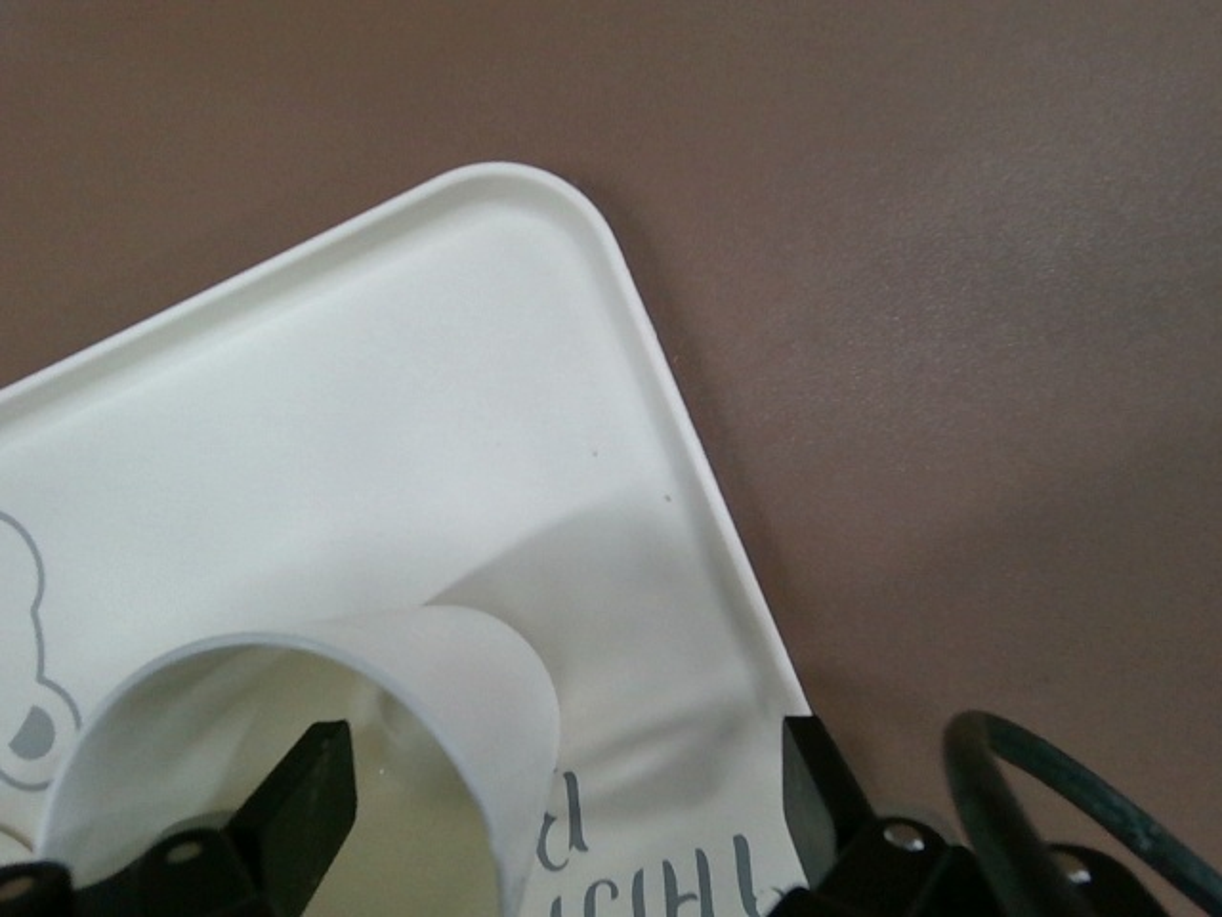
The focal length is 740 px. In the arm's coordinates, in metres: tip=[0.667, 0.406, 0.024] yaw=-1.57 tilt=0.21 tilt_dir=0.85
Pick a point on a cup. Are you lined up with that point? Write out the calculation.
Cup: at (443, 696)
Where the gripper would land: (586, 700)
Error right in the image ≈ -0.017 m
Error up in the image ≈ 0.016 m
Image right, in the arm's axes = (cos(yaw), sin(yaw)) = (cos(-1.57), sin(-1.57)) = (0.001, -1.000)
Image up, in the arm's axes = (-sin(yaw), cos(yaw)) = (1.000, 0.001)
Move = error right * image right + error up * image up = -0.017 * (0.001, -1.000) + 0.016 * (1.000, 0.001) = (0.016, 0.017) m
Target = tip + move = (0.667, 0.406) + (0.016, 0.017) = (0.683, 0.423) m
Distance to move = sqrt(0.016^2 + 0.017^2) = 0.023 m
Lined up (within 0.02 m)? 0.023 >= 0.02, so no
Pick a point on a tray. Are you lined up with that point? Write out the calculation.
Tray: at (422, 409)
Where the gripper would land: (586, 700)
Error right in the image ≈ -0.043 m
Error up in the image ≈ 0.074 m
Image right, in the arm's axes = (cos(yaw), sin(yaw)) = (cos(-1.57), sin(-1.57)) = (0.001, -1.000)
Image up, in the arm's axes = (-sin(yaw), cos(yaw)) = (1.000, 0.001)
Move = error right * image right + error up * image up = -0.043 * (0.001, -1.000) + 0.074 * (1.000, 0.001) = (0.074, 0.043) m
Target = tip + move = (0.667, 0.406) + (0.074, 0.043) = (0.741, 0.449) m
Distance to move = sqrt(0.074^2 + 0.043^2) = 0.086 m
Lined up (within 0.02 m)? 0.086 >= 0.02, so no
